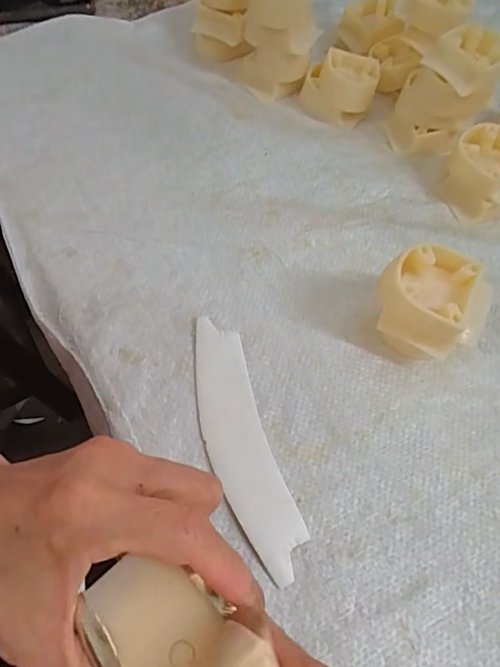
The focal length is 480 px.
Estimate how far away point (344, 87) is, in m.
0.394
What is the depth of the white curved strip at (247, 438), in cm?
27.8
